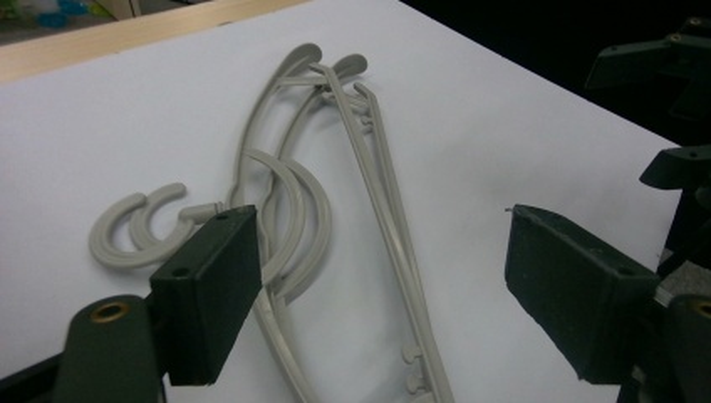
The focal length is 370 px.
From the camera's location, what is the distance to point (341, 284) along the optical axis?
247 mm

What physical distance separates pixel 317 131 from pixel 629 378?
0.302 m

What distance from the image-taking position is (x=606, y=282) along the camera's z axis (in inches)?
2.64

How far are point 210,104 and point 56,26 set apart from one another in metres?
1.671

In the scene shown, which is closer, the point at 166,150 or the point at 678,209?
the point at 166,150

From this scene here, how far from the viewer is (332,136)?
34.1cm

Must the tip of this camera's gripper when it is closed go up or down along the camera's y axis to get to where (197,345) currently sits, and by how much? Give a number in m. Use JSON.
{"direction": "down", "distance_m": 0.020}

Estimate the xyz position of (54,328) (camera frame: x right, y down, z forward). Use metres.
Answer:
(-0.164, 0.069, 0.197)

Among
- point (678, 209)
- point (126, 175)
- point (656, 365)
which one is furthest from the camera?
point (678, 209)

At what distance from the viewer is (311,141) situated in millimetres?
331

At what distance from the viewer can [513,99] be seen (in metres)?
0.446

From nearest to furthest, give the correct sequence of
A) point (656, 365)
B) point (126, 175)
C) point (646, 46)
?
point (656, 365)
point (646, 46)
point (126, 175)

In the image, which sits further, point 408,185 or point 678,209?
point 678,209

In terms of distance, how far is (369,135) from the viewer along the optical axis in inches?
13.88

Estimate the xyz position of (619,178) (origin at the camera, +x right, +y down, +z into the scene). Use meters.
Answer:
(0.280, -0.024, 0.382)

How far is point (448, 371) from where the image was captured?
22.3 centimetres

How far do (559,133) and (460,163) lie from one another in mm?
153

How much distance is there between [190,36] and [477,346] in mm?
419

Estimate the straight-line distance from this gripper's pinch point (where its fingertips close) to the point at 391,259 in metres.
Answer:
0.140

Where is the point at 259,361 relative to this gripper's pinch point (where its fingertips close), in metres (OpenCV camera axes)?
(-0.065, 0.084, 0.093)

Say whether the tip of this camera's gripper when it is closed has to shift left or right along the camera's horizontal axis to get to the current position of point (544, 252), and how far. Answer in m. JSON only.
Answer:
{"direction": "right", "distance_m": 0.035}

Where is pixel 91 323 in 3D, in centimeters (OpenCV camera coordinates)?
(-4.5, 2.1, 6.1)

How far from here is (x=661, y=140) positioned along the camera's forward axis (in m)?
0.448

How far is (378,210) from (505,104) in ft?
0.858

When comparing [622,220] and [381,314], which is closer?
[381,314]

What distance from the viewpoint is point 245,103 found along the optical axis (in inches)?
13.72
